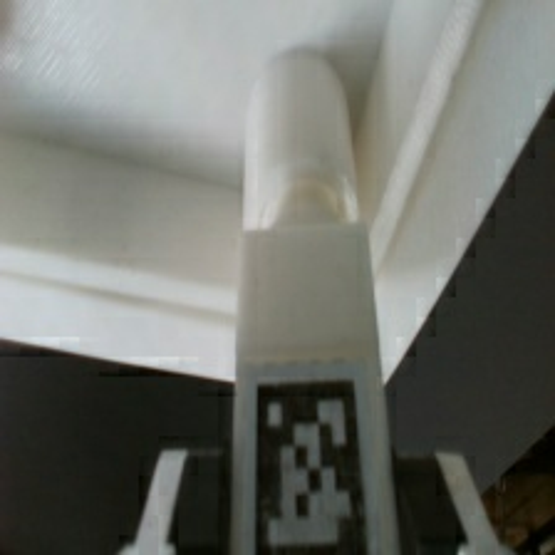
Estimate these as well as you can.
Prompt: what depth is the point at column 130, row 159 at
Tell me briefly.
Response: Its depth is about 5.0 inches.

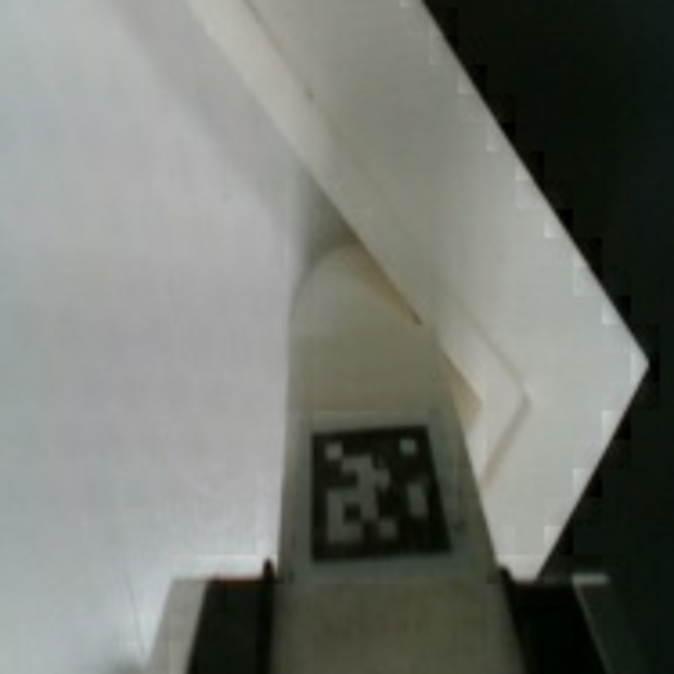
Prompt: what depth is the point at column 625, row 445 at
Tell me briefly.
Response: Its depth is about 6.7 inches.

